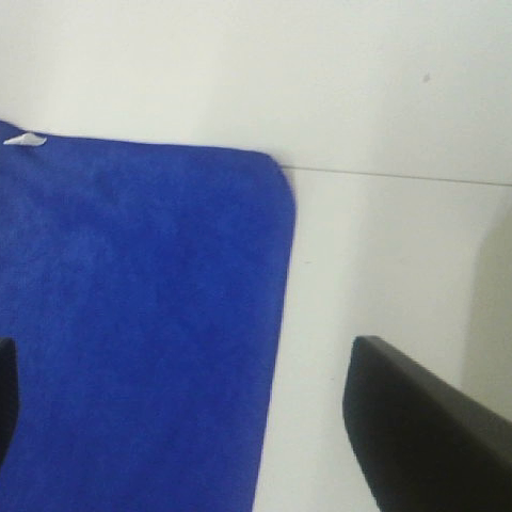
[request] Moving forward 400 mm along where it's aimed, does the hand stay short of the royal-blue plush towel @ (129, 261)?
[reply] No.
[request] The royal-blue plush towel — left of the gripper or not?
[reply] Yes.
